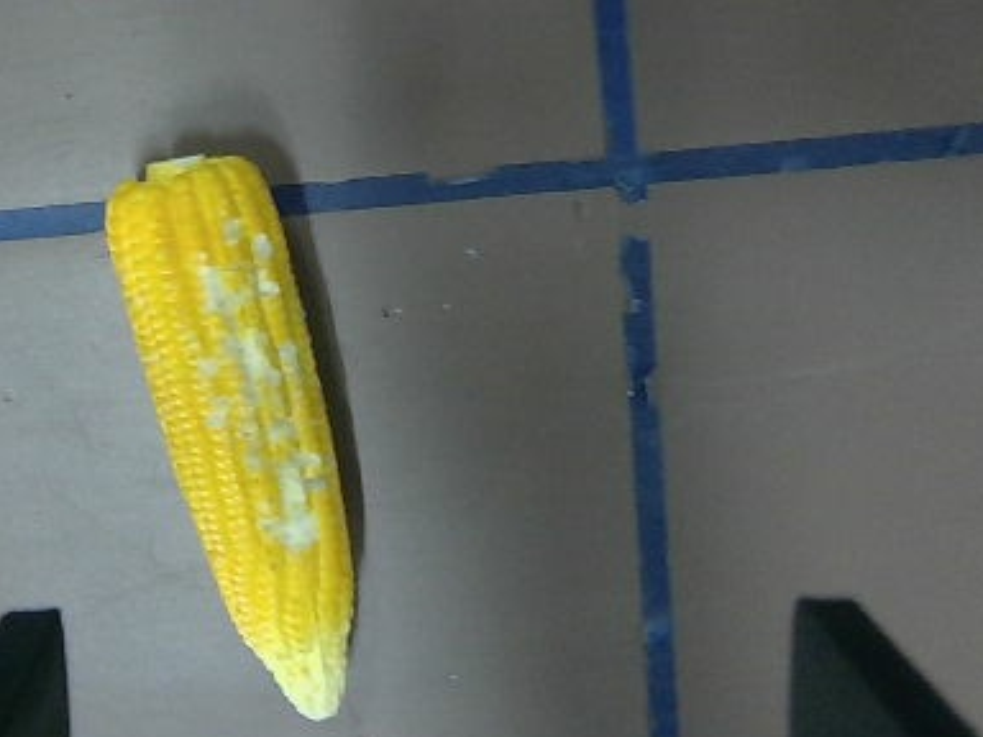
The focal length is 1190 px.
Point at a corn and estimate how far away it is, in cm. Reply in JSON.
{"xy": [198, 241], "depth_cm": 33.6}
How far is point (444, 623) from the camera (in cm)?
40.1
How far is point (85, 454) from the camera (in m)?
0.39
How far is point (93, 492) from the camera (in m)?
0.40
